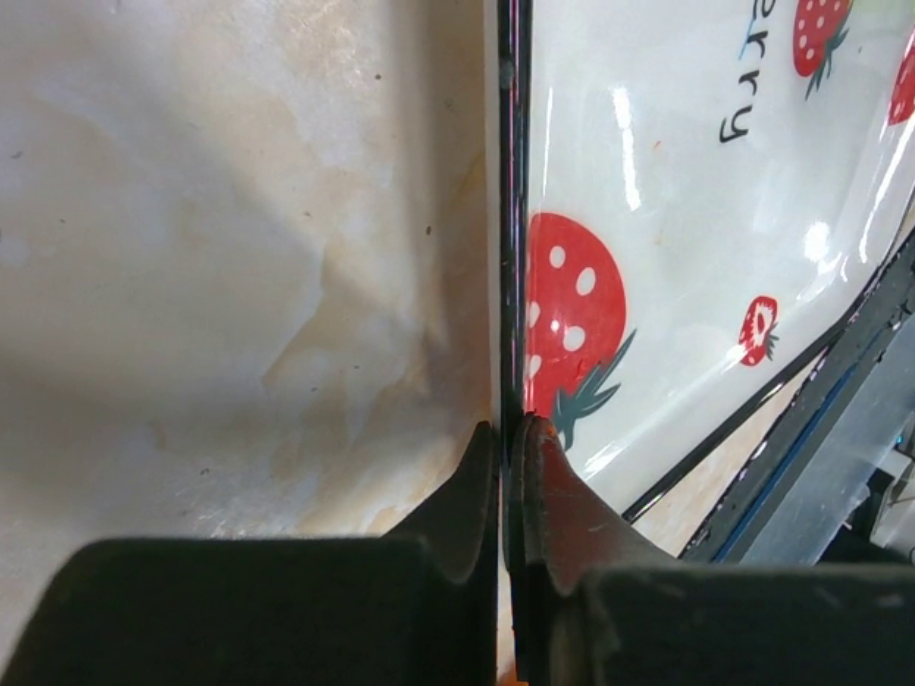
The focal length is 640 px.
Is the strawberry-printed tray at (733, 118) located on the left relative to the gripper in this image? No.
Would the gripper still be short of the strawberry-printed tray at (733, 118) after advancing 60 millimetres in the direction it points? Yes.
